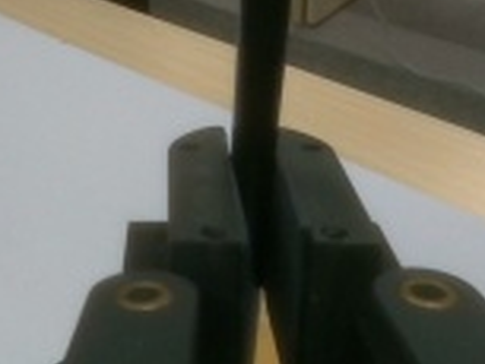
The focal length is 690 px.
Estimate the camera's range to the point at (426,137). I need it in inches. about 18 in
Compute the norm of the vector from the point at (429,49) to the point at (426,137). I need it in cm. about 137 cm
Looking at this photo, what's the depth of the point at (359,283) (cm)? about 8 cm
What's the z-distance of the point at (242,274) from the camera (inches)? about 3 in
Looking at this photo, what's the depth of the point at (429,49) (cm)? about 174 cm
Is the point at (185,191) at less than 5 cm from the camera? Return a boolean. false
